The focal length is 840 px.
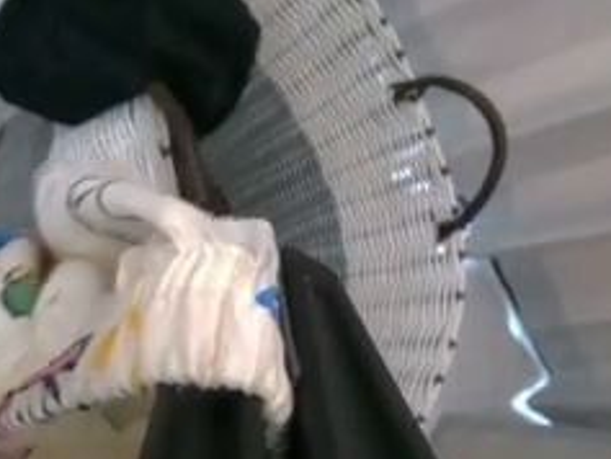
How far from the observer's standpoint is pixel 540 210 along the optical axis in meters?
1.519

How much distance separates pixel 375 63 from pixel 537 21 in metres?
0.646

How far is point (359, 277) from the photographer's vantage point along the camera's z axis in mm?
860

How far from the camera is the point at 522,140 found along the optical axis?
144.3cm

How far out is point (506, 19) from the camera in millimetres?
1379

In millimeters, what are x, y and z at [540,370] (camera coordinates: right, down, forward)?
(467, 289, 1764)

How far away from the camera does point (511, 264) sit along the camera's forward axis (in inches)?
65.38

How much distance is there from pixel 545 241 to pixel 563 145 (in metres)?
0.190

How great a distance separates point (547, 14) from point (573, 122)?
0.559ft

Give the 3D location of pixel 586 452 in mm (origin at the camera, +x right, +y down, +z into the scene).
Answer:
(432, 351, 1351)

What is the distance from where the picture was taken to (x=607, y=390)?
1.677 m

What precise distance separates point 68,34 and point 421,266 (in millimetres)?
404

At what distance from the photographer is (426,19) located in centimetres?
145.2

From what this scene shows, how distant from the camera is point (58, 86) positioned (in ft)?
1.901

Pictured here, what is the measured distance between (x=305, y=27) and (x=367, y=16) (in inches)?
2.46

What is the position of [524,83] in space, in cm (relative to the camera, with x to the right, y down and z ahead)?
(34.1, -22.9, 142.0)

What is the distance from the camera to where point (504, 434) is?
1.447 meters

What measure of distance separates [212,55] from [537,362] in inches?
53.16
